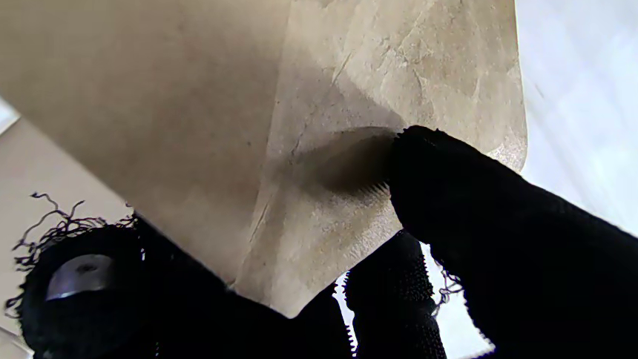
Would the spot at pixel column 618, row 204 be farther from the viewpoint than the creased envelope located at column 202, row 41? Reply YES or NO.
YES
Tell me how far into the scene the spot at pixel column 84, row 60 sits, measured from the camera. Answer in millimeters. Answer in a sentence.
The spot at pixel column 84, row 60 sits 59 mm from the camera.
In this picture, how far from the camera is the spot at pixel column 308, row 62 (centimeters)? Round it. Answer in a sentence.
From the lens, the spot at pixel column 308, row 62 is about 9 cm away.
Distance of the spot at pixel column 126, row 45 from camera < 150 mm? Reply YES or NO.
YES
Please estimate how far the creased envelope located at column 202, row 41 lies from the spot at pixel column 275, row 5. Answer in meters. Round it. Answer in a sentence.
The actual distance between the creased envelope located at column 202, row 41 and the spot at pixel column 275, row 5 is close to 0.02 m.
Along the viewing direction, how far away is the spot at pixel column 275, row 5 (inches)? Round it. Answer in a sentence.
The camera sees the spot at pixel column 275, row 5 at a depth of 3 in.
